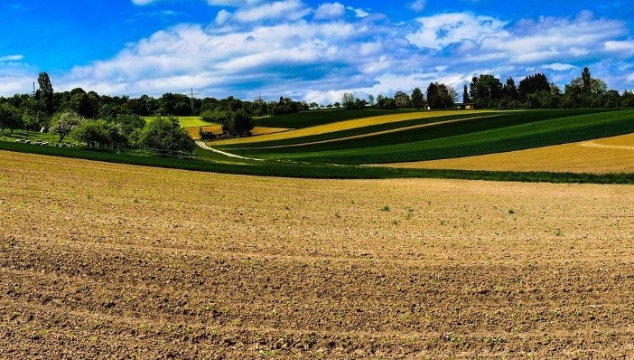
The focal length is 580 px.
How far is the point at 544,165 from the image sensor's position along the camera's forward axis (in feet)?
169

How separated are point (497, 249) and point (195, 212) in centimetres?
1064

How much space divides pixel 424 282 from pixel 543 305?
2415mm

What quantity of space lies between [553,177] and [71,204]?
33.3 metres

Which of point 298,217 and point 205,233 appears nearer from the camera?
point 205,233

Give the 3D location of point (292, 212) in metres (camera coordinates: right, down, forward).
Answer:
(-0.95, 1.24, 22.38)

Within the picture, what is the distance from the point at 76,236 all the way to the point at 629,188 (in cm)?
3156

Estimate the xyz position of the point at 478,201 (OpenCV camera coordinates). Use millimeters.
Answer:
(8005, 1054, 28367)

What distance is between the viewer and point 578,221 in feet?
67.2

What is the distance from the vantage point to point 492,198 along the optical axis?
98.1 feet

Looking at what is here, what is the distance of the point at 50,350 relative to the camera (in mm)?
9375

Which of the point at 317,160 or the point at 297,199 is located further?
the point at 317,160

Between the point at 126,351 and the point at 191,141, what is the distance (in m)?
72.8

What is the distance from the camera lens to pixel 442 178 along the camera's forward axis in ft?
145

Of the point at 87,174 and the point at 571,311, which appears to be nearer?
the point at 571,311

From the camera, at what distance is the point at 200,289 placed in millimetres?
11674

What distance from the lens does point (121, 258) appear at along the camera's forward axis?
13031mm

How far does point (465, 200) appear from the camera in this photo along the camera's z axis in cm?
2875

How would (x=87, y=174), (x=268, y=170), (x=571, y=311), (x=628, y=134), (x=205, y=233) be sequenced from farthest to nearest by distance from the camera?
(x=628, y=134)
(x=268, y=170)
(x=87, y=174)
(x=205, y=233)
(x=571, y=311)

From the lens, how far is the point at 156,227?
16732 mm

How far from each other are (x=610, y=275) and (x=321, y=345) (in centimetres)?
697

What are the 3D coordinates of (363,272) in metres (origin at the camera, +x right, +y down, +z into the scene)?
(1.03, 2.05, 12.72)

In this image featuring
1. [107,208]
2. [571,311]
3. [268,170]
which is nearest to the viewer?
[571,311]
